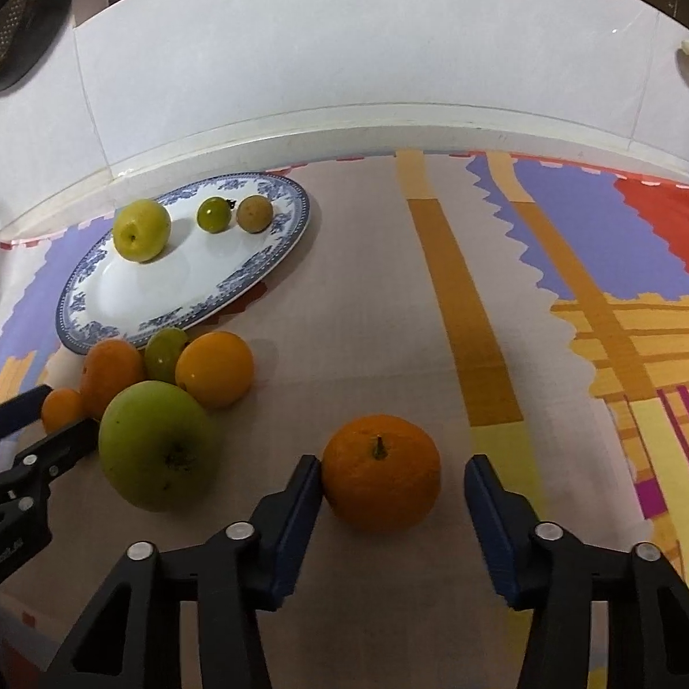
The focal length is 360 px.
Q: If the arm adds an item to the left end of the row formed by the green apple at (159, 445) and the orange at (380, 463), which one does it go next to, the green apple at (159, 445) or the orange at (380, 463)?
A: the green apple
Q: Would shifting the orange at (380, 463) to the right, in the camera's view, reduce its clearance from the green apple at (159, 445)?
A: no
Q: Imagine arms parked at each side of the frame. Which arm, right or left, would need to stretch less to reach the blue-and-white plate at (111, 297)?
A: left
